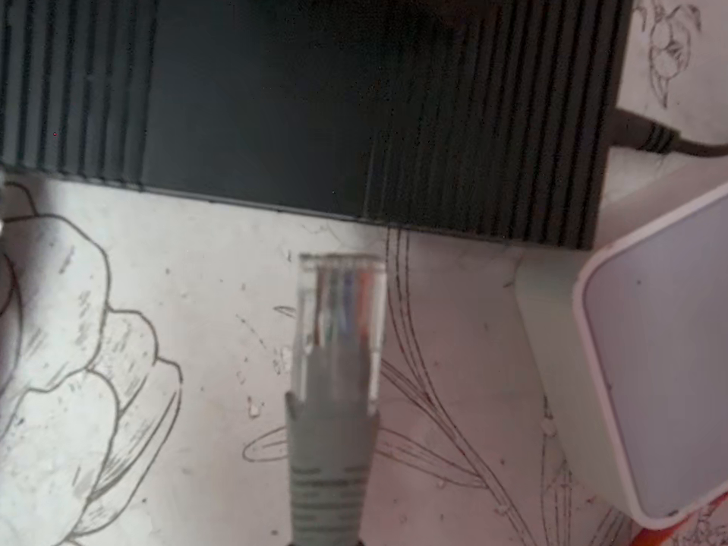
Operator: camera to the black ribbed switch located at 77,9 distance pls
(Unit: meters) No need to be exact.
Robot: 0.08 metres.
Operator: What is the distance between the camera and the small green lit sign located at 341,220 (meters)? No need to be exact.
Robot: I can't spot any small green lit sign.
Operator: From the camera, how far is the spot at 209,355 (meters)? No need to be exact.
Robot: 0.11 metres.
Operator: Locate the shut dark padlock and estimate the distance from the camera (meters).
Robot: I can't answer that: there isn't a shut dark padlock in the photo.
